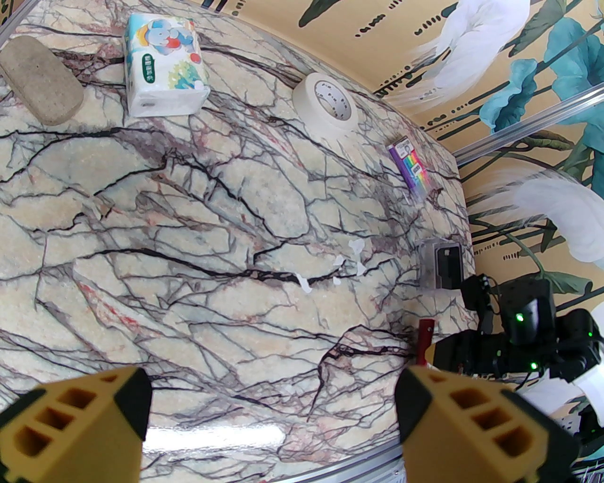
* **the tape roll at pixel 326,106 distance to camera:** 483 millimeters
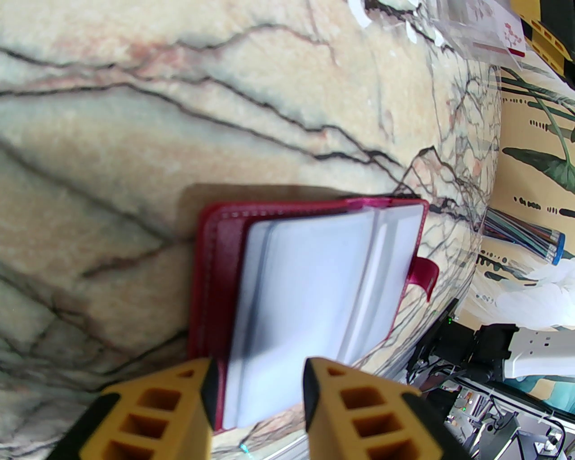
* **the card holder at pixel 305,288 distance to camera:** 100 millimeters
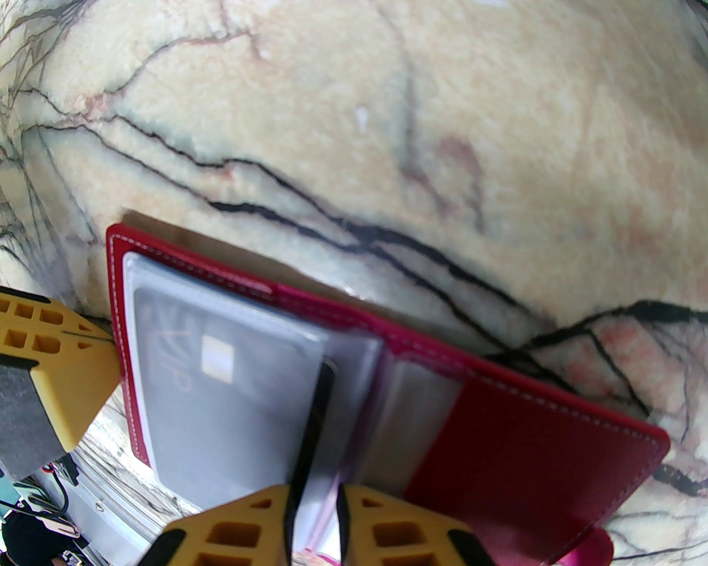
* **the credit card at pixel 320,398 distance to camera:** 76 millimeters
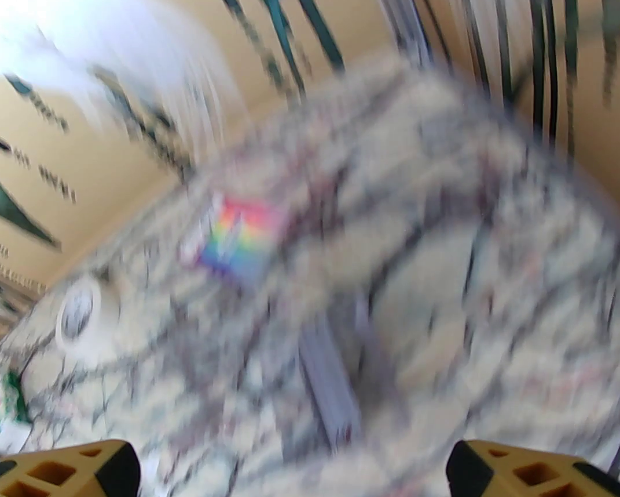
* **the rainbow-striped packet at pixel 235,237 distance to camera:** 425 millimeters
